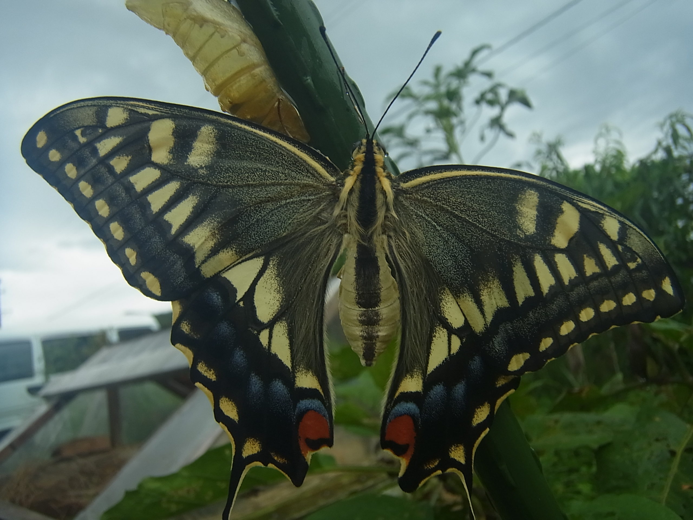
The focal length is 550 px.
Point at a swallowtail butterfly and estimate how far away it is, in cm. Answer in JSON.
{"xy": [400, 272], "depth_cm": 7.2}
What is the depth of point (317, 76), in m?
0.050
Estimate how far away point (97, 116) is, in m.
0.068
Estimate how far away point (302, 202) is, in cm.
7.7
